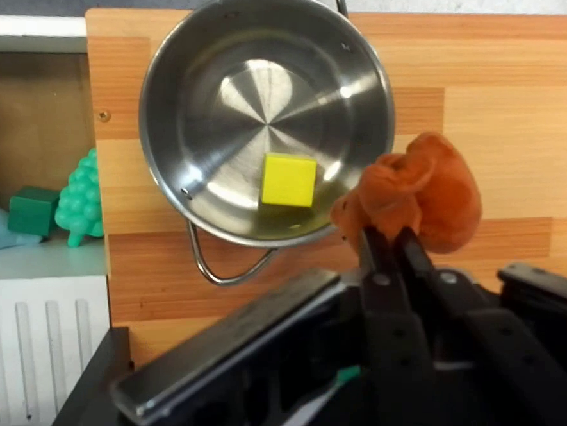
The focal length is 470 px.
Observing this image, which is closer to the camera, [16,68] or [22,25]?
[22,25]

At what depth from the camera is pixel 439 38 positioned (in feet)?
0.982

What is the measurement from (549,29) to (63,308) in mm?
372

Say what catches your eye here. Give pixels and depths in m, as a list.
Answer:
- desk (519, 119): 0.311 m
- pot (211, 129): 0.303 m
- yellow cube (289, 181): 0.282 m

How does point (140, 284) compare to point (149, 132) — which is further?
point (140, 284)

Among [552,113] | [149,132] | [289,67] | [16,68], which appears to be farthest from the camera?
[16,68]

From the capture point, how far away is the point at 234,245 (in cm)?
31.7

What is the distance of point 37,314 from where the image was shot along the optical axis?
322 millimetres

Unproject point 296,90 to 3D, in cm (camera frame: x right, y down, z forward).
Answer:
(0.8, -7.6, 29.3)

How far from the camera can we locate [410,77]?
0.303 meters

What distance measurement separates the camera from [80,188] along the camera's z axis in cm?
37.7

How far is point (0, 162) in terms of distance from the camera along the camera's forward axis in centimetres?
39.7

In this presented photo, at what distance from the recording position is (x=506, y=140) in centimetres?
31.3

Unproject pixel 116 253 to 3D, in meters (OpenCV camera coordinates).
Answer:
(-0.109, 0.026, 0.317)

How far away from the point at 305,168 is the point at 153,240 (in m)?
0.113

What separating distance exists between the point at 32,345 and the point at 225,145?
185 millimetres

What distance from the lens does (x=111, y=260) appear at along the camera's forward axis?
0.318 meters

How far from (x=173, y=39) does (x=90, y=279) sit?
17.2 cm
